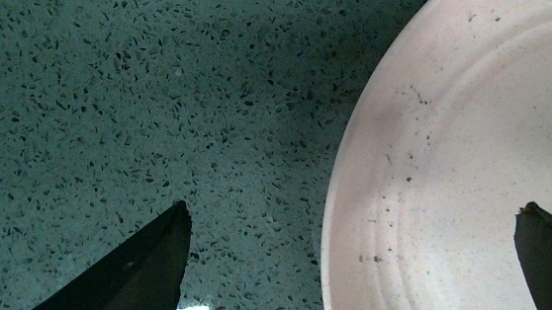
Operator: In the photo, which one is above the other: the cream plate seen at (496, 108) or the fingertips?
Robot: The cream plate seen at (496, 108).
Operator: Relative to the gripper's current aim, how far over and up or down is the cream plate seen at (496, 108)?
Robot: 6 cm right, 0 cm up.
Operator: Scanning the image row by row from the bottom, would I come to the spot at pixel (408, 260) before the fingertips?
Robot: Yes.
